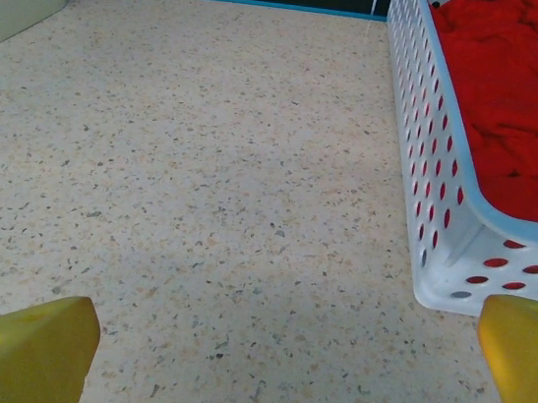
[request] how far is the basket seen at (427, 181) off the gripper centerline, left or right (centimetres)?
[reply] 6.8 centimetres to the right.
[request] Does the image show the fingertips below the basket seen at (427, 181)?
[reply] Yes.
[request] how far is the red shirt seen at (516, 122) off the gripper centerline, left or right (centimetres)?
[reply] 14.0 centimetres to the right.
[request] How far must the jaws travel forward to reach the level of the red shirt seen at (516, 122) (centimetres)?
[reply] 15.3 centimetres.
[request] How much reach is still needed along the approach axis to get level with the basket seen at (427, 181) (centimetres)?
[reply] 9.5 centimetres.
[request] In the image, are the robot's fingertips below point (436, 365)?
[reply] No.
